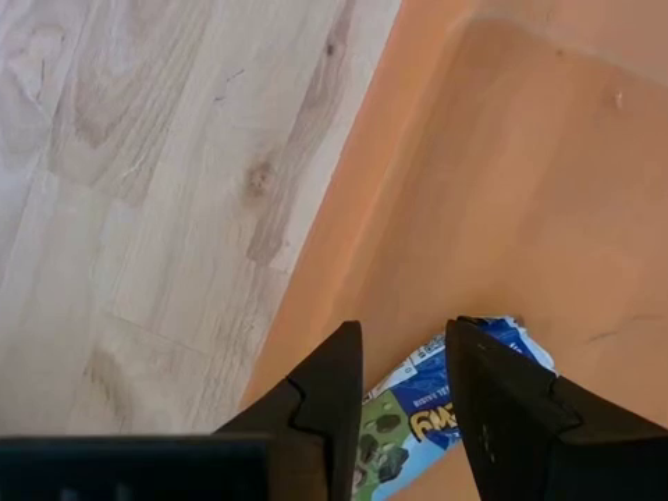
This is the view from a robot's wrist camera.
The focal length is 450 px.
[request] Compute the distance between the fingertips and the blue-and-white bar at pixel x=432, y=415. Answer in mm.
[reply] 60 millimeters
